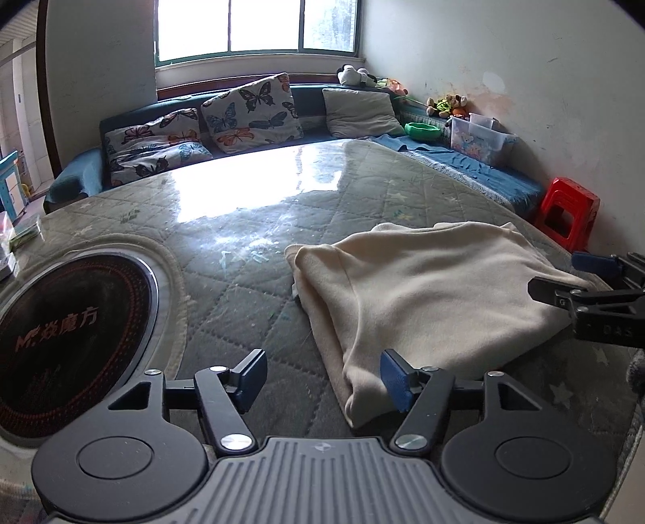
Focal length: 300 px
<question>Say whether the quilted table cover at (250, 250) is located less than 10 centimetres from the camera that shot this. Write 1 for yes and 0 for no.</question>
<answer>0</answer>
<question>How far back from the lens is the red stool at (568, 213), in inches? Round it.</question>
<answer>It's roughly 48 inches from the lens.</answer>
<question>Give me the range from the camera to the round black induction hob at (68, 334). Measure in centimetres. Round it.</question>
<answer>19 centimetres, roughly.</answer>
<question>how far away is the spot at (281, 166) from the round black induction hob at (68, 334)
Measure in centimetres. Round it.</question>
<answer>Around 41 centimetres, point to point.</answer>
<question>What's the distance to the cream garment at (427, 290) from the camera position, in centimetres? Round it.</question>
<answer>It's about 21 centimetres away.</answer>
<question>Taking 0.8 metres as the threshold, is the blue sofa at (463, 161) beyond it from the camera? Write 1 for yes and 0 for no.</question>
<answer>1</answer>
